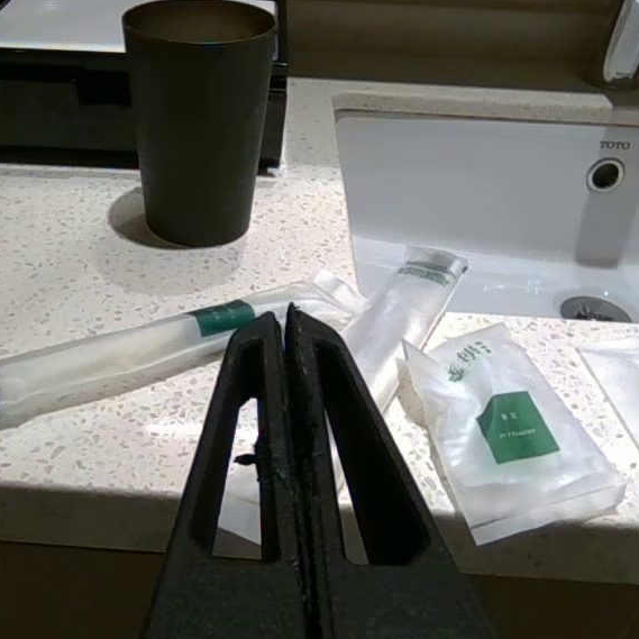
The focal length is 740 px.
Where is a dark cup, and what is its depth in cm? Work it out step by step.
Position in the image: (184, 173)
Endpoints: (136, 124), (263, 120)
Span in pixels = √((263 - 136)² + (124 - 120)²) = 127 px
Physical span ≈ 6.4 cm
Distance from the camera = focal length × physical span / span in pixels = 740 × 6.4 / 127 = 37.3 cm
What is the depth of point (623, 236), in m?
0.647
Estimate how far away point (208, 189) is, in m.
0.383
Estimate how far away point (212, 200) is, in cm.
39.0
